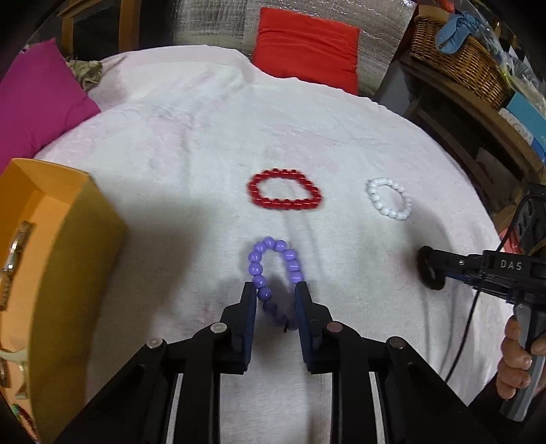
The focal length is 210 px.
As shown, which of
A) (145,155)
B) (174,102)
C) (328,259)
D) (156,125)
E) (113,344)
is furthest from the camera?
(174,102)

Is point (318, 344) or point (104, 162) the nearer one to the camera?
point (318, 344)

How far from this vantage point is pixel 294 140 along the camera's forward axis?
0.241 meters

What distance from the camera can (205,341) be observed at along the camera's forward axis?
6.8 centimetres

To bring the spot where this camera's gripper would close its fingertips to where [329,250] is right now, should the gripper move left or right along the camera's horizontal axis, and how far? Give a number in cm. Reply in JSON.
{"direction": "right", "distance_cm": 4.6}

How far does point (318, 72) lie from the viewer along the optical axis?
544 mm

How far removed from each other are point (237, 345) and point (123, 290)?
0.328 ft

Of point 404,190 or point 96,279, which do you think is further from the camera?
point 404,190

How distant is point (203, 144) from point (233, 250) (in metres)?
0.136

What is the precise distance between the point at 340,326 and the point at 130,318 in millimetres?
126

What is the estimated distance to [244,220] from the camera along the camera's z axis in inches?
6.64

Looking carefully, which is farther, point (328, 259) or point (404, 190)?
point (404, 190)

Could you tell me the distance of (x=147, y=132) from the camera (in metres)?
0.211

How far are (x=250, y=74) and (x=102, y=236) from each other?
1.638 ft

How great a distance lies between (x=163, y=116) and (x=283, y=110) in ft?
0.621

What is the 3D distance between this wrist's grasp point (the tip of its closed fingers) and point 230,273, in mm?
32

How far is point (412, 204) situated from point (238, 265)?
22.9 centimetres

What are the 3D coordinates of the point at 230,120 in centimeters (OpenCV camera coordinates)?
(-5.7, -15.5, 25.2)

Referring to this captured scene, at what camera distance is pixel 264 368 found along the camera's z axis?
4.37 inches

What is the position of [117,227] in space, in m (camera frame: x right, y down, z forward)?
(-0.110, -0.005, 0.119)

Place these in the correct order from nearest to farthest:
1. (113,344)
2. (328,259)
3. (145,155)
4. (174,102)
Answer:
(113,344) < (328,259) < (145,155) < (174,102)

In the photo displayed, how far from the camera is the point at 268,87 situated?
38.5 centimetres

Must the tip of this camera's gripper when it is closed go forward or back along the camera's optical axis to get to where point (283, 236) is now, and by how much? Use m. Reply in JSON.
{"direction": "forward", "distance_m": 0.035}

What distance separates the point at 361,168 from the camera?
0.237 metres

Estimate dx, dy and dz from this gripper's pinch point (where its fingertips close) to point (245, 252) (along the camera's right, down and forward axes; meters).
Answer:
(-0.019, -0.022, 0.023)

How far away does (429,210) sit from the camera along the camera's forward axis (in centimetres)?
23.2

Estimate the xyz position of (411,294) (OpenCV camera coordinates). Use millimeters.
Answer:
(126, 55, 155)
